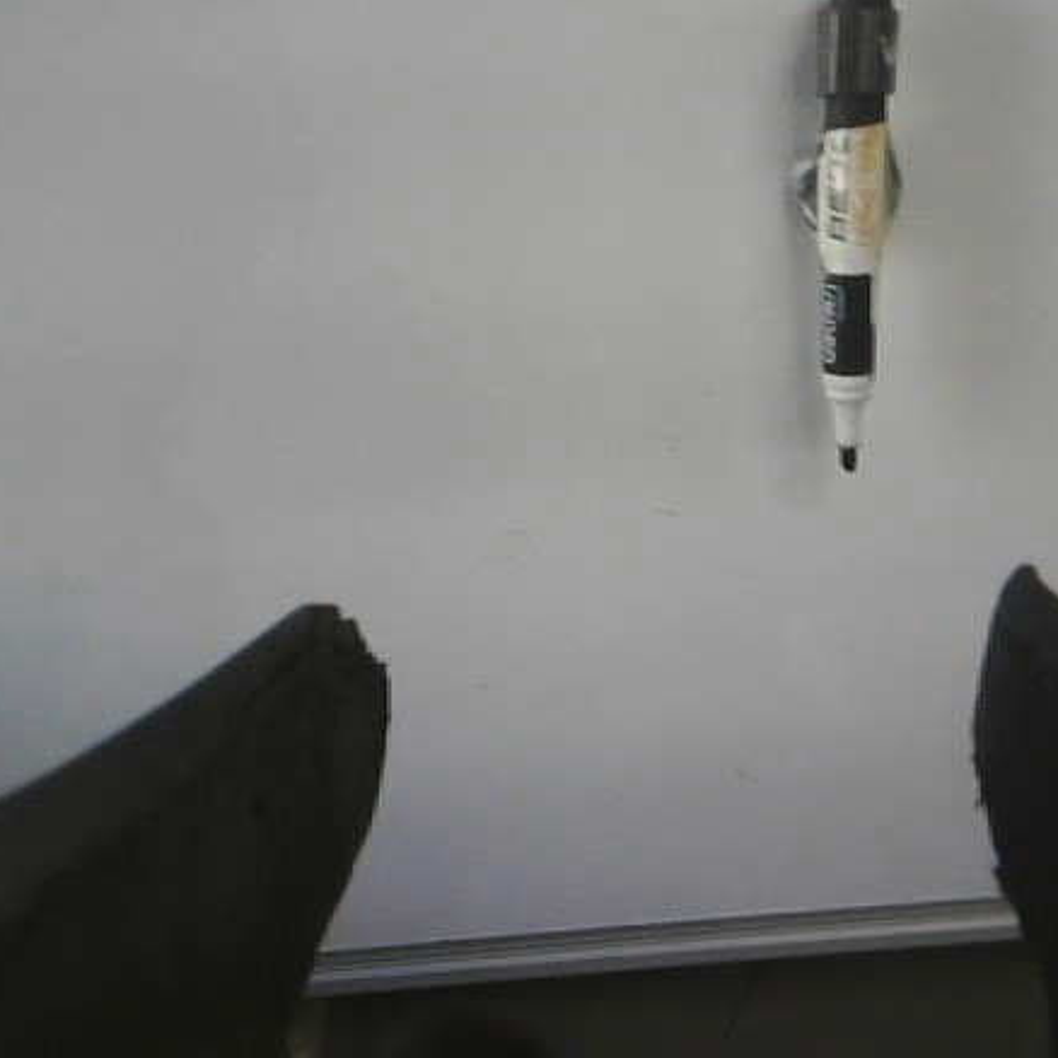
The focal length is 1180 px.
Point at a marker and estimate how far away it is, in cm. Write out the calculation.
Pixel: (856, 80)
Edges: (816, 214), (884, 215)
Apparent size = sqrt((884 - 816)^2 + (215 - 214)^2) = 68 px
Actual size ≈ 1.8 cm
Distance = focal length * actual size / apparent size = 1180 * 1.8 / 68 = 31.2 cm
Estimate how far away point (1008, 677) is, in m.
0.11
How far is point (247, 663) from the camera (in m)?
0.10
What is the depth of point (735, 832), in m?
0.41
